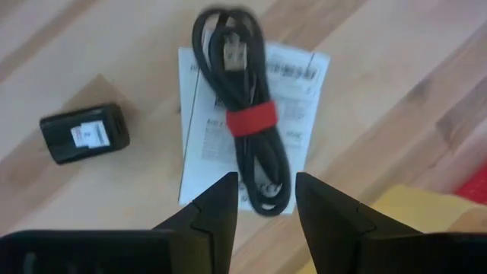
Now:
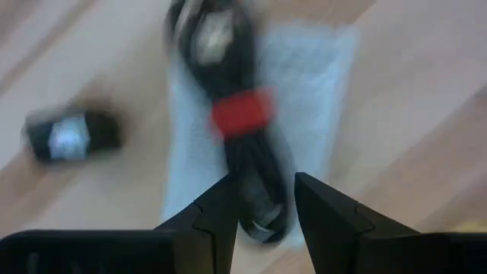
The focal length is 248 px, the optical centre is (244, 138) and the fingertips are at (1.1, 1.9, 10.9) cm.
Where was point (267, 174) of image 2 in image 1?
[273, 163]
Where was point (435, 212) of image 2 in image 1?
[377, 180]
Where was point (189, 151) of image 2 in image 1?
[202, 146]
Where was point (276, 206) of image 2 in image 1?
[277, 187]
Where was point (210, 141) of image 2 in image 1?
[222, 136]
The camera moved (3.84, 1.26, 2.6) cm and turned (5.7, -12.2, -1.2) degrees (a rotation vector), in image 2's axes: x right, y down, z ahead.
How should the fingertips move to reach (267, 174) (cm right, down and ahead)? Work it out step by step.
Same point in image 1: (273, 163)
Lens distortion: small
With the camera's turn undone = (273, 163) rotated by (-5.7, 12.2, 1.2) degrees = (329, 191)
Disparity in x = 329 − 267 = 62 px
Pixels from centre = 329 − 244 = 85 px
Depth = (focal length × move right − pixels from centre × move ahead) ÷ disparity = (248 × 3.84 − 85 × 2.6) ÷ 62 = (952.32 − 221) ÷ 62 = 731.32 ÷ 62 = 11.8 cm
Right of the camera = (x − centre x) × depth ÷ focal length = (267 − 244) × 11.8 ÷ 248 = 1.1 cm
Down from the camera = (y − centre y) × depth ÷ focal length = (174 − 138) × 11.8 ÷ 248 = 1.7 cm
Offset = (right, down, depth) − fingertips = (1.1, 1.7, 11.8) − (1.1, 1.9, 10.9) = (0.0, -0.2, 0.9) cm
If I closed now, would that point be between the fingertips? maybe
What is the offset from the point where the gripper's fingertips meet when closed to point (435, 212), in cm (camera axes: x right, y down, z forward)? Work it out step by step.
Same point in image 1: (377, 180)
Lens distortion: small
With the camera's turn undone = (377, 180) rotated by (-5.7, 12.2, 1.2) degrees = (458, 219)
Disparity in x = 458 − 435 = 23 px
Pixels from centre = 458 − 244 = 214 px
Depth = (focal length × move right − pixels from centre × move ahead) ÷ disparity = (248 × 3.84 − 214 × 2.6) ÷ 23 = (952.32 − 556.4) ÷ 23 = 395.92 ÷ 23 = 17.2 cm
Right of the camera ≈ 13.5 cm
Down from the camera ≈ 5.2 cm
Offset = (right, down, depth) − fingertips = (13.5, 5.2, 17.2) − (1.1, 1.9, 10.9) = (12.4, 3.3, 6.3) cm
If I closed now, would that point be between the fingertips? no
